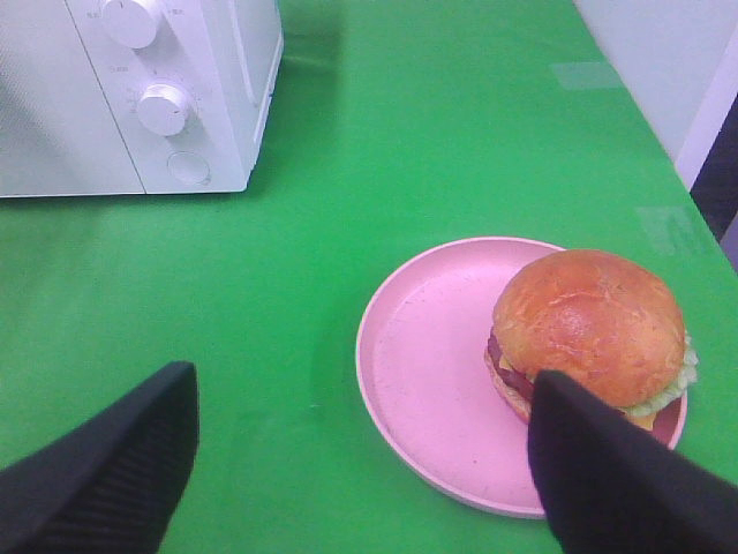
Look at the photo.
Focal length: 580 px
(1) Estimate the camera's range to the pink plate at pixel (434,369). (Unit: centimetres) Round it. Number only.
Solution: 39
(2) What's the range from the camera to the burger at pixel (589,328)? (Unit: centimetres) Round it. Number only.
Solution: 29
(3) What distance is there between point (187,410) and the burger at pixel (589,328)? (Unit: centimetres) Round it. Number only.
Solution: 23
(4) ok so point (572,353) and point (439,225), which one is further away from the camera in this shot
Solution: point (439,225)
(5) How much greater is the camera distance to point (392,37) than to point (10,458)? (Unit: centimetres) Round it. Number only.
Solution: 36
